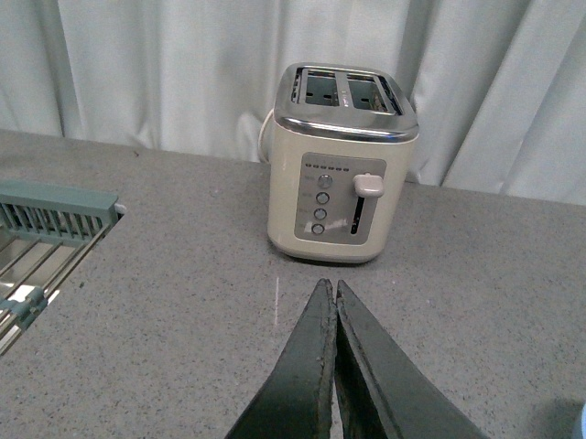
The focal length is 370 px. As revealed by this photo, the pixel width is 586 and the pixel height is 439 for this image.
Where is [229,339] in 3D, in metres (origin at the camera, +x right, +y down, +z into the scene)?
(-0.062, 0.112, 0.355)

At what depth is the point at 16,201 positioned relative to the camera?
526 mm

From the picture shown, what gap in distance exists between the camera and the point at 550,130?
55.9cm

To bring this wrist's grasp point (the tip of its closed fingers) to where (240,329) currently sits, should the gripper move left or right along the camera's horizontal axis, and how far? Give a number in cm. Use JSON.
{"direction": "left", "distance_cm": 6.3}

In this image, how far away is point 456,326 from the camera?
0.39 m

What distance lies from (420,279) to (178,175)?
16.37 inches

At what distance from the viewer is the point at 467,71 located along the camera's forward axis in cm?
53.0

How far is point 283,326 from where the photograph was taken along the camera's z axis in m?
0.38

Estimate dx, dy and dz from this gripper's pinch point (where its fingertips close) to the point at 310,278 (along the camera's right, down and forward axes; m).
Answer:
(0.011, 0.045, 0.333)

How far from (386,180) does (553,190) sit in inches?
16.83

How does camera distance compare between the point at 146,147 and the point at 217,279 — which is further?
the point at 146,147

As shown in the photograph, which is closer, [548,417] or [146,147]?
[548,417]

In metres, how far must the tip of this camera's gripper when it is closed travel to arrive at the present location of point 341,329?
0.02

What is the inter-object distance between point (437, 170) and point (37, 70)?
704 mm

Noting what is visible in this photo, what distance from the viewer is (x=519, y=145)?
1.874ft

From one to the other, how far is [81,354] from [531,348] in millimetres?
444

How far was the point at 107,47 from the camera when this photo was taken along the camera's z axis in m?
0.57

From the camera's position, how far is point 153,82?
610 millimetres

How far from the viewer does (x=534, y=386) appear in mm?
340

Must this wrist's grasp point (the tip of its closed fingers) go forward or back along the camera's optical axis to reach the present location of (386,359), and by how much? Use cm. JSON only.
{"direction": "back", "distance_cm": 3.3}

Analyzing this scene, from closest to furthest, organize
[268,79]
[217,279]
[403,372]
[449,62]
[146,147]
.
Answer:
[403,372], [217,279], [449,62], [268,79], [146,147]

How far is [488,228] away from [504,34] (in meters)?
0.27

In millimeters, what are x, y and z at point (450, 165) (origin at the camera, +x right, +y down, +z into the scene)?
(270, -102, 622)

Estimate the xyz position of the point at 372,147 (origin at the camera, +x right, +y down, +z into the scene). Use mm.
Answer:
(76, -74, 349)

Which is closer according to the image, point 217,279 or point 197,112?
point 217,279

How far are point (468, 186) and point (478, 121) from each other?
12.3 centimetres

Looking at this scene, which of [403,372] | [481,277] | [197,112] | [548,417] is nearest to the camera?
[403,372]
